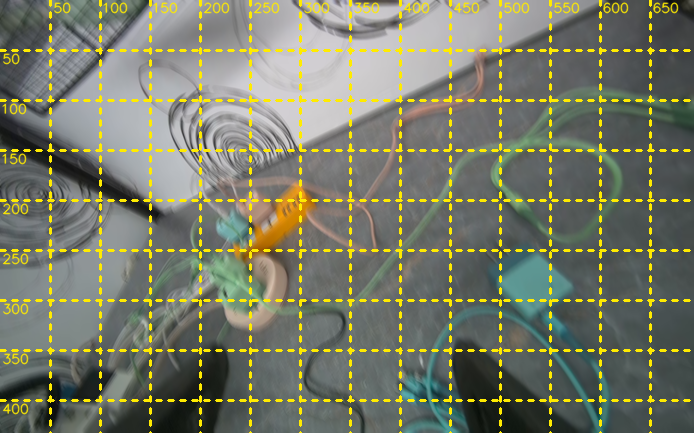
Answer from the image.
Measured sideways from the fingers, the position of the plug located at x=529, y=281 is 16 cm right.
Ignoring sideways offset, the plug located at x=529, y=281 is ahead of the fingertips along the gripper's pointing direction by 9 cm.
